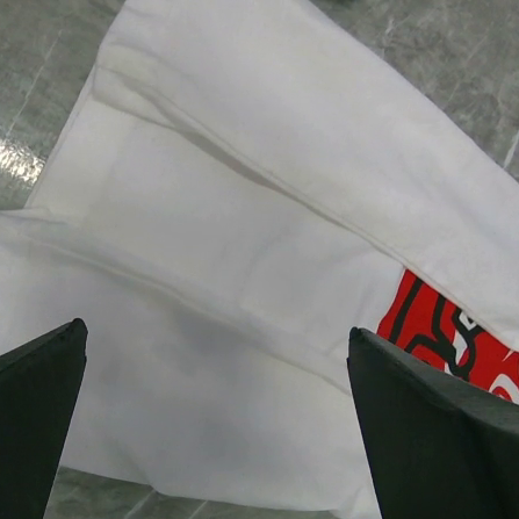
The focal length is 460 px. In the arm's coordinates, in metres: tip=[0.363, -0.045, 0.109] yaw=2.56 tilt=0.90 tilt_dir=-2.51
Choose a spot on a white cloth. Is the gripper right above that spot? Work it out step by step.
White cloth: pixel (247, 179)
Spot straight below the gripper: (148, 305)
Offset right in the picture ≈ 0.054 m
Offset up in the picture ≈ 0.069 m
Picture right, in the arm's axes = (cos(yaw), sin(yaw)) = (cos(2.56), sin(2.56)) = (-0.836, 0.549)
Picture up, in the arm's axes = (-sin(yaw), cos(yaw)) = (-0.549, -0.836)
Move = offset right · picture right + offset up · picture up = 0.054 · (-0.836, 0.549) + 0.069 · (-0.549, -0.836) = (-0.083, -0.028) m
New position = tip + move = (0.363, -0.045) + (-0.083, -0.028) = (0.280, -0.073) m
Length of the move = √((-0.083)² + (-0.028)²) = 0.088 m
Lined up (within 0.02 m)? 0.088 ≥ 0.02, so no
